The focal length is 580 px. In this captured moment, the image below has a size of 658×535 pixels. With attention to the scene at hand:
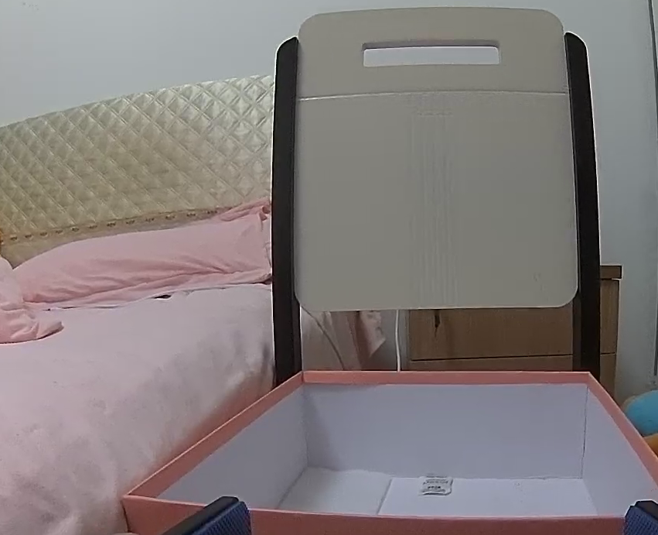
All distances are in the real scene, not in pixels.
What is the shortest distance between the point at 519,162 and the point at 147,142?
1.097m

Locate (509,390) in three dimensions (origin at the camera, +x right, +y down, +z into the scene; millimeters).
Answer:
(177, 120, 542)

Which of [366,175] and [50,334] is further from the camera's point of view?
[50,334]

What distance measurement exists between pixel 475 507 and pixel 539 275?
241mm

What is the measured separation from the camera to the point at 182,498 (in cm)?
34.2

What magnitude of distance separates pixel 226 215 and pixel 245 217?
0.387ft

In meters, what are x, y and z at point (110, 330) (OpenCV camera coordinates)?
(-0.239, 0.060, 0.597)

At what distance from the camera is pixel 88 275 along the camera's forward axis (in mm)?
1040

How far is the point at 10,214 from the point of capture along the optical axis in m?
1.471

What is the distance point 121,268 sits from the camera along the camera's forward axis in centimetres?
104.0

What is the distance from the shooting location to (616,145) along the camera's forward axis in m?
1.368

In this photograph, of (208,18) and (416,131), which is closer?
(416,131)

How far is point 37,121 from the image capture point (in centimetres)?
147.5

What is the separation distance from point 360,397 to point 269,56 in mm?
1146

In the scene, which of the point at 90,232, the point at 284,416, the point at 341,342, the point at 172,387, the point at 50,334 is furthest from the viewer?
the point at 90,232

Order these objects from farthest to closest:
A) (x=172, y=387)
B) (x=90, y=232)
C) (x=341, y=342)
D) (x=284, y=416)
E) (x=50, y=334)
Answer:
(x=90, y=232) → (x=341, y=342) → (x=50, y=334) → (x=284, y=416) → (x=172, y=387)

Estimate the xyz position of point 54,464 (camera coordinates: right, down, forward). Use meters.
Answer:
(-0.153, 0.097, 0.276)

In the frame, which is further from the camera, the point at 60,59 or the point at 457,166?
the point at 60,59

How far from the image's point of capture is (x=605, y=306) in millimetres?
978

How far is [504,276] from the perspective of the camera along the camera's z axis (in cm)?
56.9

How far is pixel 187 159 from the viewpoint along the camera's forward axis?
4.600 feet

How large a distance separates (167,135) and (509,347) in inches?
38.32

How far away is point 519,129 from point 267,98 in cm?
93.2
